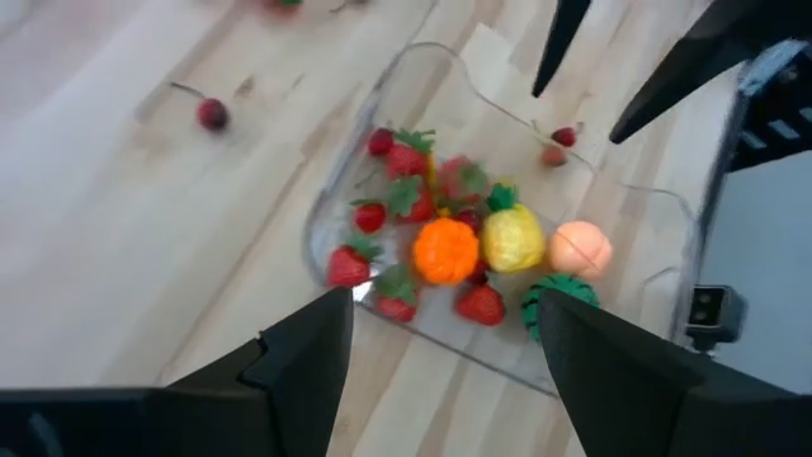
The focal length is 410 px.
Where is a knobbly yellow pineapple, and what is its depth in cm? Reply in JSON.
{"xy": [511, 229], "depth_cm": 32.0}
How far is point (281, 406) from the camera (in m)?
0.061
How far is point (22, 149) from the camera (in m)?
0.266
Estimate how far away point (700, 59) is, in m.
0.162
